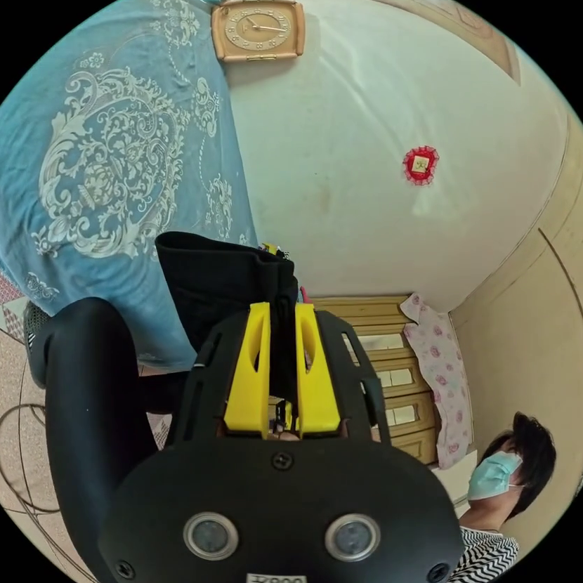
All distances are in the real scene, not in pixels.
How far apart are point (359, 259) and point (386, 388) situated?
5.178 ft

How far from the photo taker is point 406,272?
2.378 metres

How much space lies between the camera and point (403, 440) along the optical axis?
1.716 meters

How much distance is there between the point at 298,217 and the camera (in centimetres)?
174.9

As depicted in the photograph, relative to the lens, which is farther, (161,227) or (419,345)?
(419,345)

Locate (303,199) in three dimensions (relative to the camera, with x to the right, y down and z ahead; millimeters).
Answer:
(103, -784, 1592)

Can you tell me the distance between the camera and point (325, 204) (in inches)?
64.54

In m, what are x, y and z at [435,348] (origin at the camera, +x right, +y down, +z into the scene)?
(2.048, 0.747, 2.287)

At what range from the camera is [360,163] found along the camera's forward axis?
1.311m

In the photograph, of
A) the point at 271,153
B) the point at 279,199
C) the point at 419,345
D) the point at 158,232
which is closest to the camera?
the point at 158,232

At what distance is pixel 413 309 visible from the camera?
2.608 metres

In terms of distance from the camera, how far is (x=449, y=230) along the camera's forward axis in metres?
1.759

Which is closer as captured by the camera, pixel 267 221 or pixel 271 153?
pixel 271 153

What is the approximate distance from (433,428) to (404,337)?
4.317 feet

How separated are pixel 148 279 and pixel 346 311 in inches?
99.64

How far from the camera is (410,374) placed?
2191 millimetres

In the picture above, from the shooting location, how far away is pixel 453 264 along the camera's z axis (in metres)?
2.213

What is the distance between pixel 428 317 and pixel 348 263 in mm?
1592

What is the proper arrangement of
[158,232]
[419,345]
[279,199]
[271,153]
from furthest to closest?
1. [419,345]
2. [279,199]
3. [271,153]
4. [158,232]

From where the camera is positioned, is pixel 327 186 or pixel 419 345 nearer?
pixel 327 186

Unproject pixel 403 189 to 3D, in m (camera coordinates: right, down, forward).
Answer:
(0.974, -0.905, 1.459)

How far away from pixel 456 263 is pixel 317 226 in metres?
2.071

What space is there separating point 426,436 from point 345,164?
9.957 ft
